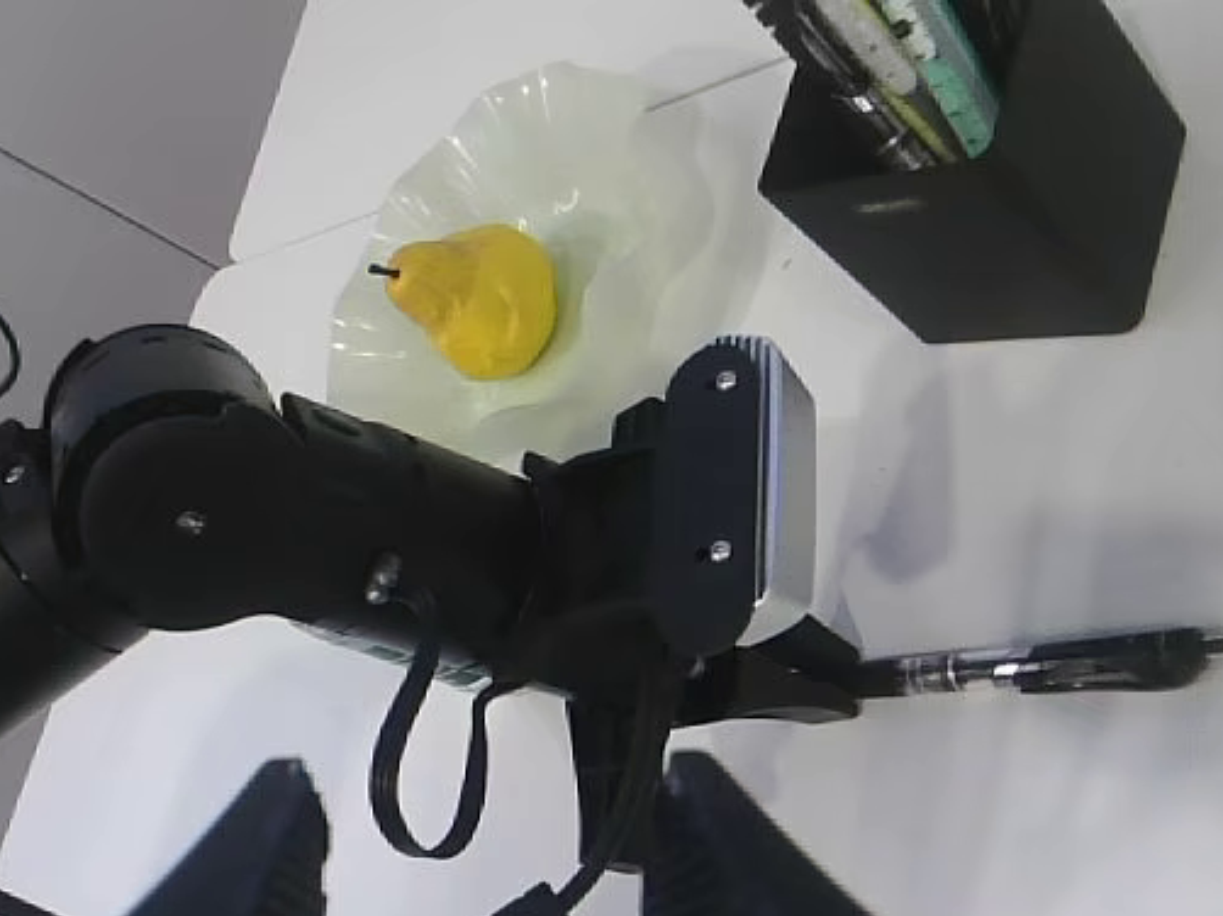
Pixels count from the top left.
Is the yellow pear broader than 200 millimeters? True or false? false
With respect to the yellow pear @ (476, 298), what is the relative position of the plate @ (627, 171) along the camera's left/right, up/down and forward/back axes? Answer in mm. right 70, up 60 and forward 7
